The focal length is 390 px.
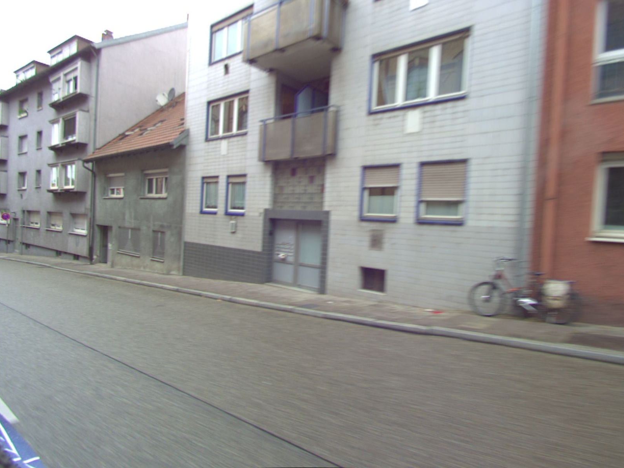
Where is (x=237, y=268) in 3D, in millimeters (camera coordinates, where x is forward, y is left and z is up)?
(13101, 2525, -1115)

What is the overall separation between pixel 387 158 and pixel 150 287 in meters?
9.00

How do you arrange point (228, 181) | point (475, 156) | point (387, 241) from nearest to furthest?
point (475, 156), point (387, 241), point (228, 181)

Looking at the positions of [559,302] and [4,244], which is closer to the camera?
[559,302]

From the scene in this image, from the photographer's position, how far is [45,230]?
2674 centimetres

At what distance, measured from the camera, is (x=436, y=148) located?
28.2 ft

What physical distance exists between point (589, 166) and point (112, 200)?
65.2ft

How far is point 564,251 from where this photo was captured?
22.9 ft

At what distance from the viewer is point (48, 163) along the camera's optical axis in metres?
26.6

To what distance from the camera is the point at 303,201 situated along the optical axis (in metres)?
11.4

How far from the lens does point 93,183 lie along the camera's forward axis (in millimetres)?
21328

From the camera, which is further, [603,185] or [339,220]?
[339,220]

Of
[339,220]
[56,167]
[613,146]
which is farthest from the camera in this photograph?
[56,167]

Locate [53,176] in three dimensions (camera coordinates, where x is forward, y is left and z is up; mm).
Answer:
(25513, 17073, 3724)

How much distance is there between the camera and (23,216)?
3003 cm

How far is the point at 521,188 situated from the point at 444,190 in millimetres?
1531

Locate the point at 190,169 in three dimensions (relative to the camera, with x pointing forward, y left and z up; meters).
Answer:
(15.08, 4.73, 2.45)

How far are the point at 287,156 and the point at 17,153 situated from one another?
29589 mm

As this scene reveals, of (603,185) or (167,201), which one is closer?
(603,185)

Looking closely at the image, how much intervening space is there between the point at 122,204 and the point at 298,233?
11.6 meters

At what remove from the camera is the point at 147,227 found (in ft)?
56.4

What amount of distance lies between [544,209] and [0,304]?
1193 cm

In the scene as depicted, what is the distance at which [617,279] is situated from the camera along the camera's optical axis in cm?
652
